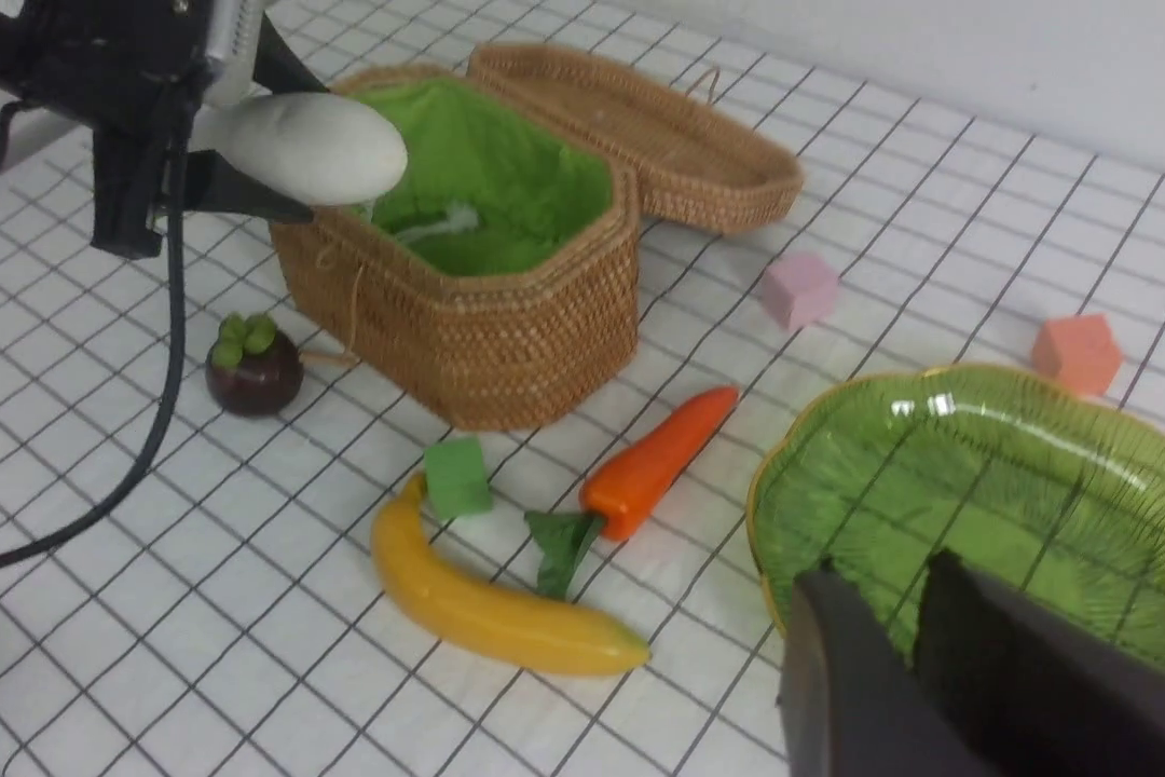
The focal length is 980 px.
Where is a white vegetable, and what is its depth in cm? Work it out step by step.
Position in the image: (305, 141)
Endpoints: (217, 149), (405, 149)
Size in pixels = 405 - 217 = 188 px
Physical size ≈ 8.2 cm
Depth = focal length * physical size / size in pixels = 980 * 8.2 / 188 = 42.7 cm
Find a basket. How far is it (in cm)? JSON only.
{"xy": [666, 141], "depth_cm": 77.4}
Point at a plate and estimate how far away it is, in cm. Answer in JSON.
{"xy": [953, 457], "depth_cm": 59.2}
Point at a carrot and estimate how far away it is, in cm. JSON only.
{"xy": [627, 487], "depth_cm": 56.5}
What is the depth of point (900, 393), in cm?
58.9
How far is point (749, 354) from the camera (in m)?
0.665
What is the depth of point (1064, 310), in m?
0.659
